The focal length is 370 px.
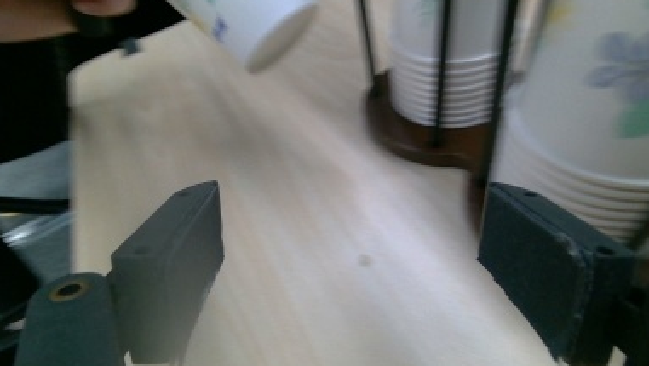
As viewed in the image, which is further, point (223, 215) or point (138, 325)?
point (223, 215)

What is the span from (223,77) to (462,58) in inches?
9.03

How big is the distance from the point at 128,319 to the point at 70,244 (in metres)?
1.301

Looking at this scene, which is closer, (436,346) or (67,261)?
(436,346)

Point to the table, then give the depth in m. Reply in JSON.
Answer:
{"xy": [298, 232], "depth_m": 0.210}

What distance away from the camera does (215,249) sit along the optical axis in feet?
0.299

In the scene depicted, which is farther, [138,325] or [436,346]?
[436,346]

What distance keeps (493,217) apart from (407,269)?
94 millimetres

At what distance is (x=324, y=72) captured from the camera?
314 millimetres

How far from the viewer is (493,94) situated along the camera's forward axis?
0.487 ft

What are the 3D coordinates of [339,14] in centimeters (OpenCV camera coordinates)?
(1.6, -17.5, 38.1)

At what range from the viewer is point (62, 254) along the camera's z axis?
109.9cm

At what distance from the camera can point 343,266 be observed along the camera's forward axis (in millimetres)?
191

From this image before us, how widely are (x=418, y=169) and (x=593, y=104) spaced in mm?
115

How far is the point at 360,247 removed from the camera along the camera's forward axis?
0.196 m

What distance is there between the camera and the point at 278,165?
0.249m

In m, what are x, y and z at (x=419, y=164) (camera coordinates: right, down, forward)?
(0.057, -0.011, 0.225)

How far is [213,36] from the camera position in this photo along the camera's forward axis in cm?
18.8
